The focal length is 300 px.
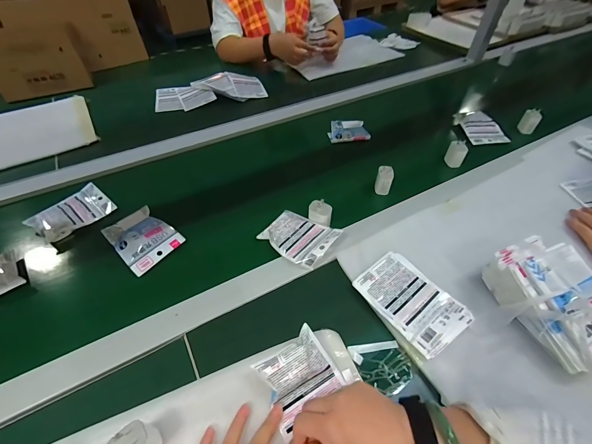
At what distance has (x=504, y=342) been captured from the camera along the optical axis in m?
0.42

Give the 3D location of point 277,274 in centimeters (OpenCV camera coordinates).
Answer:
(-3.0, 8.8, 50.5)

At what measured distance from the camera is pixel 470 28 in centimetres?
124.7

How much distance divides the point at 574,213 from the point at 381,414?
1.836 feet

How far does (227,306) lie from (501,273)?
0.41m

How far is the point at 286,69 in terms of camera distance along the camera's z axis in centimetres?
110.2

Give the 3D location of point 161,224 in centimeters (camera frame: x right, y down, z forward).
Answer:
(-25.3, 0.5, 56.9)

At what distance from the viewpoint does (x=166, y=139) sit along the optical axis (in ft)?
2.70

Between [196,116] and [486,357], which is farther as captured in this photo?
[196,116]

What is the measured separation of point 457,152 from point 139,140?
78.4 cm

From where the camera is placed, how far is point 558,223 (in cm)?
58.1

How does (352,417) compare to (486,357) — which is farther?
(486,357)

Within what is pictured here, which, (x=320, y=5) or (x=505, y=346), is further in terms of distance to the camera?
(x=320, y=5)

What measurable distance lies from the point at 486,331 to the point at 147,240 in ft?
1.85

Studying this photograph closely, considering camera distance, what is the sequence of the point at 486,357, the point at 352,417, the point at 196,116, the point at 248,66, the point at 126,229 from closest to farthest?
1. the point at 352,417
2. the point at 486,357
3. the point at 126,229
4. the point at 196,116
5. the point at 248,66

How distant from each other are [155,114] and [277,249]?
0.59 meters

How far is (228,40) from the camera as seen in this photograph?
1.04 meters

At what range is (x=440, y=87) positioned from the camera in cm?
122.9

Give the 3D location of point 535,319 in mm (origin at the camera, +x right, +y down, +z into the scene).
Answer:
(319, 130, 403)

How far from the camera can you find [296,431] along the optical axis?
0.32 meters

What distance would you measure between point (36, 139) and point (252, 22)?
788 millimetres

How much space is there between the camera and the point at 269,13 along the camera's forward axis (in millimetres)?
1116

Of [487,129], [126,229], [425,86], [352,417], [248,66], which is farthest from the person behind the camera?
[425,86]
